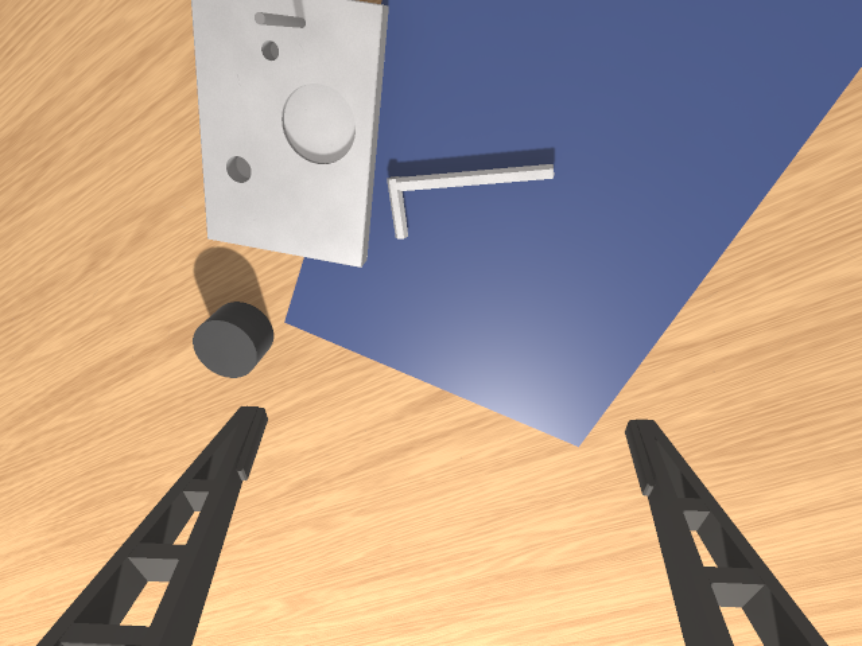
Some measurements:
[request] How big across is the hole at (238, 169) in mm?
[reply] 14
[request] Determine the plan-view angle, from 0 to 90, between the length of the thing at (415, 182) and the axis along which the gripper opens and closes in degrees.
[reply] 7
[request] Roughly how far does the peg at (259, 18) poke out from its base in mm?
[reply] 45
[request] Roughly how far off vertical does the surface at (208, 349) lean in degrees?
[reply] 90
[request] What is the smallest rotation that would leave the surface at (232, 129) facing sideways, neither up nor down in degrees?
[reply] 90
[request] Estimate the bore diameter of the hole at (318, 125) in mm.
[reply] 38
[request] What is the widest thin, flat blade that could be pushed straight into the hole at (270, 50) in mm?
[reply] 9
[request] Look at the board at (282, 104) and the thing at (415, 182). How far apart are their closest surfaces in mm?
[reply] 8
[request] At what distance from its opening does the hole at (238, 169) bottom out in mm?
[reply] 11
